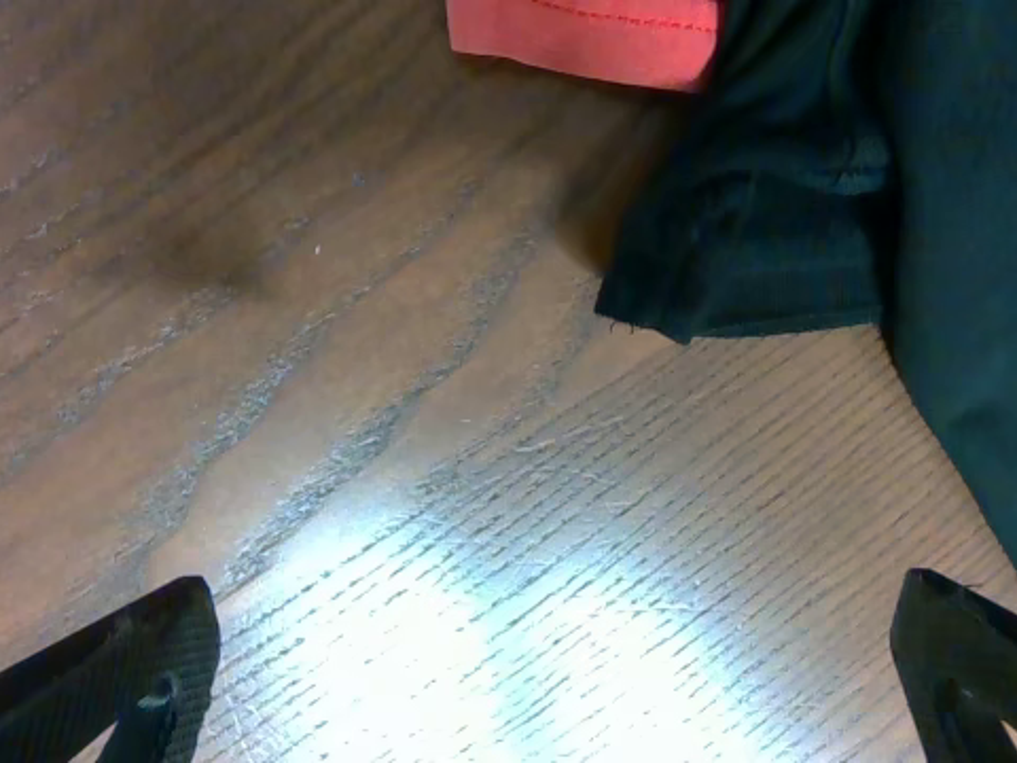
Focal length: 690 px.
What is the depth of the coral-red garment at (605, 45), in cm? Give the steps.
Physical span ≈ 5.4 cm
Endpoints: (452, 45), (715, 45)
Span in the image = 715 − 452 = 263 px
Distance = focal length × physical span ÷ span in the image = 690 × 5.4 ÷ 263 = 14.2 cm
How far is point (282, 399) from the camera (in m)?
0.156
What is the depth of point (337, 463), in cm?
16.1
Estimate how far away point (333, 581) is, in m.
0.166
